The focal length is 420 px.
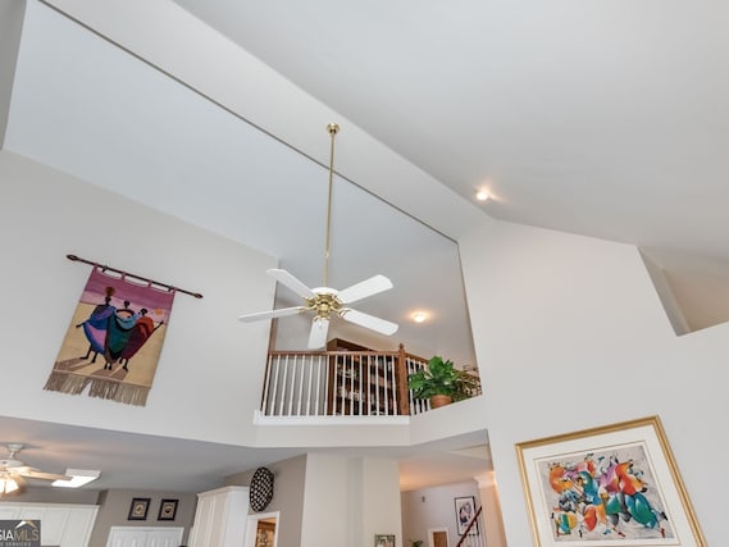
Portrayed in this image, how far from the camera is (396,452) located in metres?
5.28

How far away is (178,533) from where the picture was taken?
7.04 meters

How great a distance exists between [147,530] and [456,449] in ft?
17.1

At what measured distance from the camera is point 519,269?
4607mm

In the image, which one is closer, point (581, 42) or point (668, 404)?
point (581, 42)

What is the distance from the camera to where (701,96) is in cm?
209

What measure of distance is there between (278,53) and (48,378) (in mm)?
3371

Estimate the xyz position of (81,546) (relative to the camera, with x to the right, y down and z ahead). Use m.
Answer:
(-4.23, 4.08, 6.37)

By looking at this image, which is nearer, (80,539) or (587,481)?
(587,481)

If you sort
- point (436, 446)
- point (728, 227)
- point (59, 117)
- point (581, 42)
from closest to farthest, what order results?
point (581, 42)
point (728, 227)
point (59, 117)
point (436, 446)

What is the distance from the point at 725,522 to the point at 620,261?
2014 mm

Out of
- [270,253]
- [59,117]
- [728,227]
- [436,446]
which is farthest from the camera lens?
[270,253]

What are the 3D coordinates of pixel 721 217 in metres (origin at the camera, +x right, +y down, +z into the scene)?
(2.43, -0.38, 2.85)

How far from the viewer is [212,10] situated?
9.59ft

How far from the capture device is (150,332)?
4427mm

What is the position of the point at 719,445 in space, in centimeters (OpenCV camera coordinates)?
(236, 114, 279)

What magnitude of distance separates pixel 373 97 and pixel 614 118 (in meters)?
1.71

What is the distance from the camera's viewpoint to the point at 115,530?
21.6 feet

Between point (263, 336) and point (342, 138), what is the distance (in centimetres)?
261

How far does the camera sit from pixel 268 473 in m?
5.52

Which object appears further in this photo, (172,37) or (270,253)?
(270,253)

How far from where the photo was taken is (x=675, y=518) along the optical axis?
9.22 feet

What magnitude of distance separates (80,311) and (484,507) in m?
6.15
